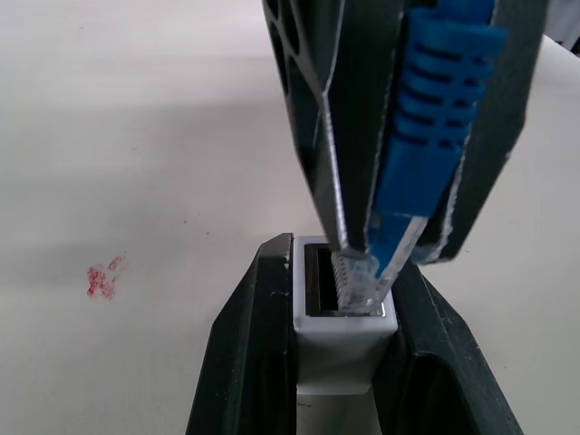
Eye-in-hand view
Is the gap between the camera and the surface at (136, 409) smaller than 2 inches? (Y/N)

N.

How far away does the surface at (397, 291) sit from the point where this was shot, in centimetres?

6.9 centimetres.

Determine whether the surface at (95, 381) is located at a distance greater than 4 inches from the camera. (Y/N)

N.

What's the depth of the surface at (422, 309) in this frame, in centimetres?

6.6 centimetres.

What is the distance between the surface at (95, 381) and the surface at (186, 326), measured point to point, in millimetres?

23 millimetres.

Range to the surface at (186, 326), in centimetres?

9.1 centimetres.

